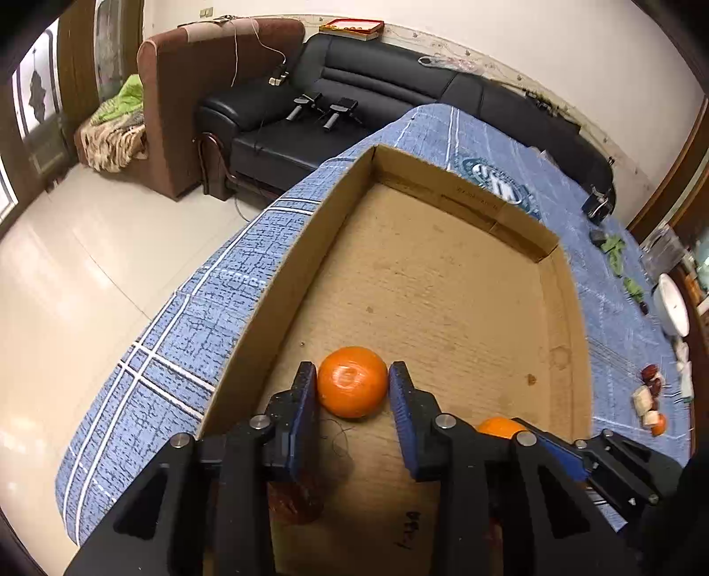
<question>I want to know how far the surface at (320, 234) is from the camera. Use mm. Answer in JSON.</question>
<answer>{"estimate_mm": 152}</answer>
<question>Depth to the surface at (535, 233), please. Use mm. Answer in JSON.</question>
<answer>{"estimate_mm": 211}</answer>
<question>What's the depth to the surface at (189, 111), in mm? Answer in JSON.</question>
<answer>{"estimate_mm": 852}</answer>
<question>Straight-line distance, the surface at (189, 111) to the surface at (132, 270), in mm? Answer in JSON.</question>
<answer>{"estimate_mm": 776}</answer>
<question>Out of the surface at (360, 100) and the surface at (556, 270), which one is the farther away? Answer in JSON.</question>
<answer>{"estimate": "surface at (360, 100)"}</answer>
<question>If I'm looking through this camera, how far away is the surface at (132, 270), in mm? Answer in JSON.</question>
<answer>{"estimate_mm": 945}</answer>
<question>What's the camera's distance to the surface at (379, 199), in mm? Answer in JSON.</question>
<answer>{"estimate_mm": 216}</answer>
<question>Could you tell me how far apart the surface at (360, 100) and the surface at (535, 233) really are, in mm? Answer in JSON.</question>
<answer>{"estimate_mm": 1195}</answer>
